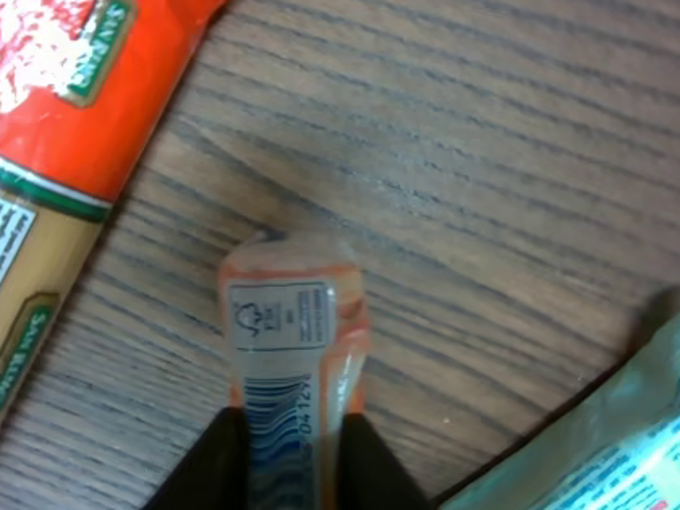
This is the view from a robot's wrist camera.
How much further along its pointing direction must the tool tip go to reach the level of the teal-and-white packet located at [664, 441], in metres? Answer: Around 0.014 m forward.
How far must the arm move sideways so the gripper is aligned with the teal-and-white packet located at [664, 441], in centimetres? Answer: For the teal-and-white packet located at [664, 441]: 8.1 cm to the right.
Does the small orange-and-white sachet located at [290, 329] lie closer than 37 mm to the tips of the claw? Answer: yes
